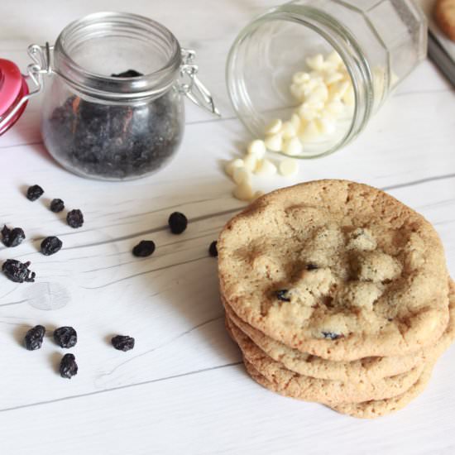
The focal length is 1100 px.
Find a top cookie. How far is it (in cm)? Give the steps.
Pixel: (335, 271)
Endpoints: (217, 243), (447, 299)
Size in the image = √((447 − 217)² + (299 − 243)²) = 237 px
Physical size ≈ 9.4 cm
Distance = focal length × physical size / size in the image = 1100 × 9.4 / 237 = 43.6 cm
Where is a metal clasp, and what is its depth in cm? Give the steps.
Pixel: (195, 83)
Endpoints: (182, 49), (218, 116)
Size in the image = √((218 − 182)² + (116 − 49)²) = 76 px
Physical size ≈ 3.6 cm
Distance = focal length × physical size / size in the image = 1100 × 3.6 / 76 = 52.1 cm
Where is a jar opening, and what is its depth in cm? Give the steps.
Pixel: (288, 57)
Endpoints: (237, 40), (371, 112)
Size in the image = √((371 − 237)² + (112 − 40)²) = 152 px
Physical size ≈ 7.6 cm
Distance = focal length × physical size / size in the image = 1100 × 7.6 / 152 = 55.0 cm
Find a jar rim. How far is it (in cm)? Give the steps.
Pixel: (333, 40)
Endpoints: (229, 53), (371, 78)
Size in the image = √((371 − 229)² + (78 − 53)²) = 144 px
Physical size ≈ 6.6 cm
Distance = focal length × physical size / size in the image = 1100 × 6.6 / 144 = 50.4 cm
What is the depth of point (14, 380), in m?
0.43
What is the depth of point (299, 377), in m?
0.43
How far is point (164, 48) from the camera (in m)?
0.50
